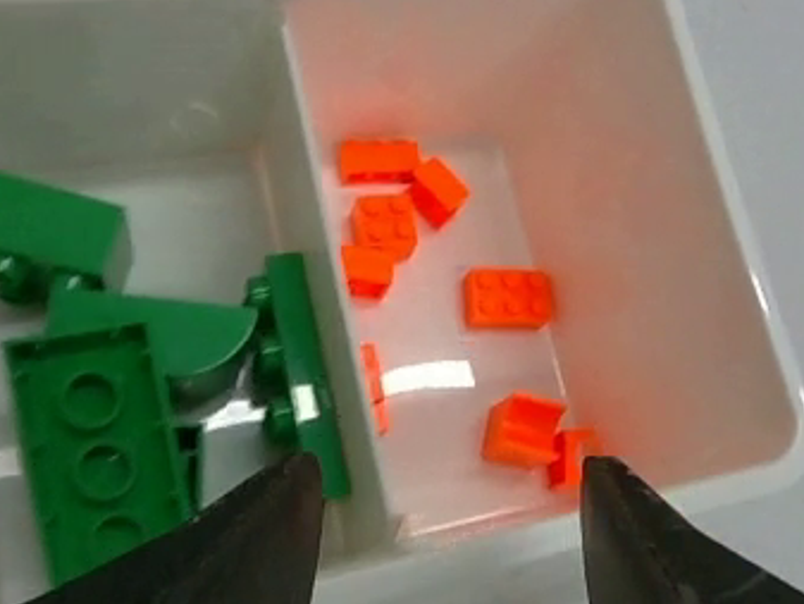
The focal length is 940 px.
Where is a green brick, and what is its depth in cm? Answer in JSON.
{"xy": [103, 466], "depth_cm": 20.5}
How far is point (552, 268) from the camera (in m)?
0.28
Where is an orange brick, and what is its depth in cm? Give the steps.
Position in the image: (502, 299)
Edge pixels: (464, 298), (552, 298)
Span in pixels = 552 - 464 = 88 px
Real span: about 2.7 cm
Distance from the camera = focal length * real span / span in pixels = 940 * 2.7 / 88 = 28.8 cm
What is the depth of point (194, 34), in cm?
21.5
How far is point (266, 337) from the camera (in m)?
0.23
